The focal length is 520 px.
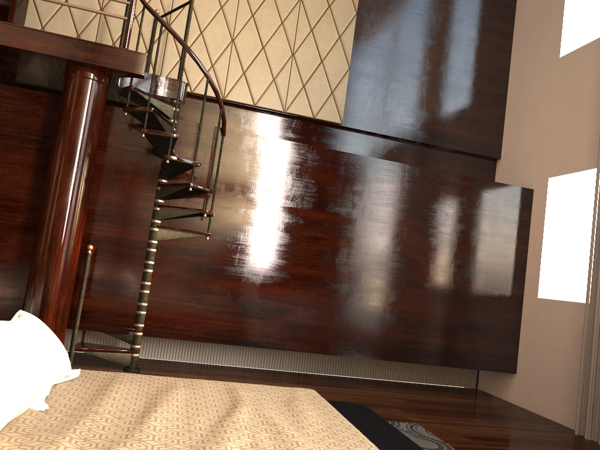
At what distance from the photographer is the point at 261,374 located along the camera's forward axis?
4651 mm

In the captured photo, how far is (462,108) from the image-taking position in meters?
5.62

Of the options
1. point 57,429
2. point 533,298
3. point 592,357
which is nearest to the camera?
point 57,429

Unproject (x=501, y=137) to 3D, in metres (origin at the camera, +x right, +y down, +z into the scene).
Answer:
(2.22, -0.96, 5.72)

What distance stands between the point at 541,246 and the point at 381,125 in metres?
1.95

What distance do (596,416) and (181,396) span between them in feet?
11.0

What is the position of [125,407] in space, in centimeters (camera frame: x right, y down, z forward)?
(-61, 64, 182)

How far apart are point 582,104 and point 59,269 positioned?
179 inches

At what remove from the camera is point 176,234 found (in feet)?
13.8

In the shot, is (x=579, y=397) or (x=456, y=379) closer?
(x=579, y=397)

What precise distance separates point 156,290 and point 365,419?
93.3 inches

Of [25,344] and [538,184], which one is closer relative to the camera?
[25,344]

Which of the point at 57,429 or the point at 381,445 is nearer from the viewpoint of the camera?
the point at 57,429

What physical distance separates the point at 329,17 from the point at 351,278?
267 centimetres

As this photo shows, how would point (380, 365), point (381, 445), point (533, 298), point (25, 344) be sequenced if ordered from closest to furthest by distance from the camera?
point (25, 344) < point (381, 445) < point (533, 298) < point (380, 365)

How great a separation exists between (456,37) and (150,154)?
141 inches

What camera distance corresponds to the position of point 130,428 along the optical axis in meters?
1.61

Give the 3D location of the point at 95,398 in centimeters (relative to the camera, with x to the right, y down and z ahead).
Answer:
(-73, 62, 186)

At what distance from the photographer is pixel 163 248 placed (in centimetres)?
421

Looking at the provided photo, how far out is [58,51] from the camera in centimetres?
364

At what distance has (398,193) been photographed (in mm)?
4738

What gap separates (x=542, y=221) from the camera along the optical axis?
4.90 meters

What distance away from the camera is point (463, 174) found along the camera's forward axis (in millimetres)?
5653
